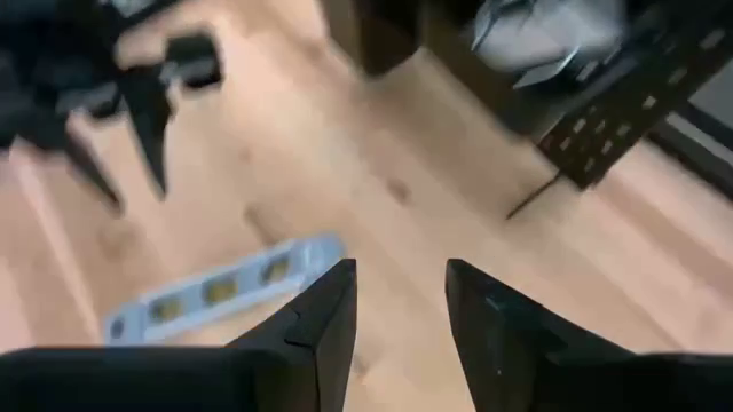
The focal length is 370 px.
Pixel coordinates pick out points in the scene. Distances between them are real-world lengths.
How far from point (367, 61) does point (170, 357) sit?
349mm

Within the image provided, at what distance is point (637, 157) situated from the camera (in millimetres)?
363

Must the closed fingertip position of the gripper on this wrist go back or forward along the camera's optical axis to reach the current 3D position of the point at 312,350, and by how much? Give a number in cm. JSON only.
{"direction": "back", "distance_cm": 5.3}

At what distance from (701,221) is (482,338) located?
14.88 inches

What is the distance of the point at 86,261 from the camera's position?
37.4 cm

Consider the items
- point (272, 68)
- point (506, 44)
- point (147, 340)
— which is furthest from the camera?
point (272, 68)

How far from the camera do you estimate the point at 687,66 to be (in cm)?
20.0

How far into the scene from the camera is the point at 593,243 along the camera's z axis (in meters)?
0.335

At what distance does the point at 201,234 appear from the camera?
37.4cm

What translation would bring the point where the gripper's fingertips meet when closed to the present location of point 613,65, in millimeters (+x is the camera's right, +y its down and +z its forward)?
(95, -79, 48)

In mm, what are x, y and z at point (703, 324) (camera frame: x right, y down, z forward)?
(277, 97, 303)

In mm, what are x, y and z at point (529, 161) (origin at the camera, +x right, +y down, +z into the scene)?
(162, -46, 371)

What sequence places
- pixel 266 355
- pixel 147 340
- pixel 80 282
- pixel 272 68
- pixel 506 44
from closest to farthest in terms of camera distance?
pixel 266 355 → pixel 506 44 → pixel 147 340 → pixel 80 282 → pixel 272 68

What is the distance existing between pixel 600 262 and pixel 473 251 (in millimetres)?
112

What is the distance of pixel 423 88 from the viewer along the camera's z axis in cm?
41.6

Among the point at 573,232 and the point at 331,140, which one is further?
the point at 331,140

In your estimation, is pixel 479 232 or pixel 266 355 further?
pixel 479 232

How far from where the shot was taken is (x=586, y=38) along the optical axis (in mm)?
157

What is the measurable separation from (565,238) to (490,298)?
30.5 cm

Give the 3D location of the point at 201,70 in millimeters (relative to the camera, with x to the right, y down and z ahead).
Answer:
(-124, -102, 273)

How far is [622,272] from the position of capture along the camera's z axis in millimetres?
323

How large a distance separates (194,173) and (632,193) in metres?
0.446

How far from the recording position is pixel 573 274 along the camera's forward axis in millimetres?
327

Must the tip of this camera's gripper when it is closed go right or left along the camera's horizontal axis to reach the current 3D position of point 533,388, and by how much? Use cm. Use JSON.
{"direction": "right", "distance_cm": 1.7}

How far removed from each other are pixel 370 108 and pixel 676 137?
30.3 centimetres

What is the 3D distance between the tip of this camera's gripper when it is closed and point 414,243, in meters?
0.245
